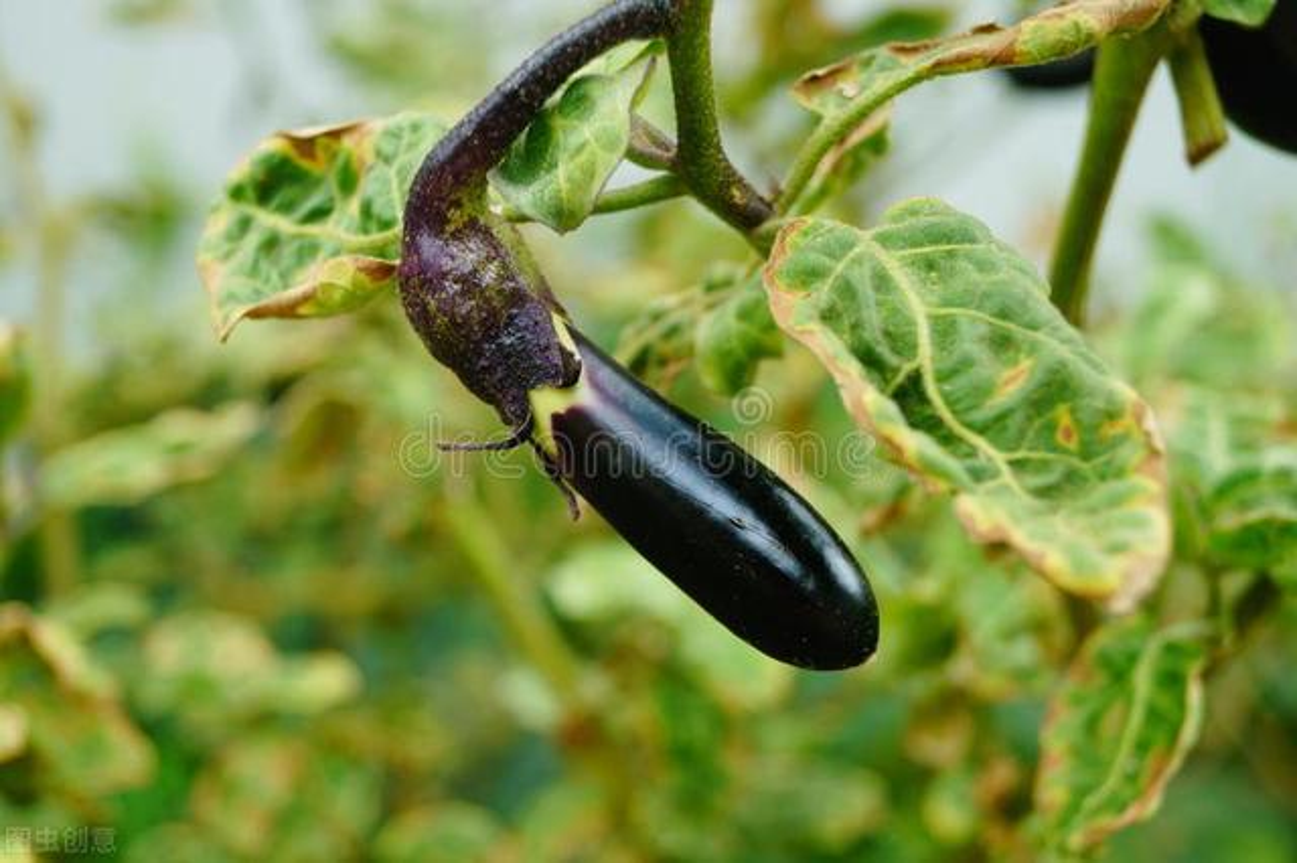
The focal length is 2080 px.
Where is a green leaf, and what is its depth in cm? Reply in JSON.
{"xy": [981, 389], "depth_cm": 49.8}
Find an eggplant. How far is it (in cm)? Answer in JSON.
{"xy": [708, 517], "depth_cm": 50.5}
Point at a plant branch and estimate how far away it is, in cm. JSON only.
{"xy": [1101, 161], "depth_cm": 60.8}
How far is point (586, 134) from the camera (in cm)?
51.7
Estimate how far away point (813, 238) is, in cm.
52.0
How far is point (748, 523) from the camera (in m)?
0.506
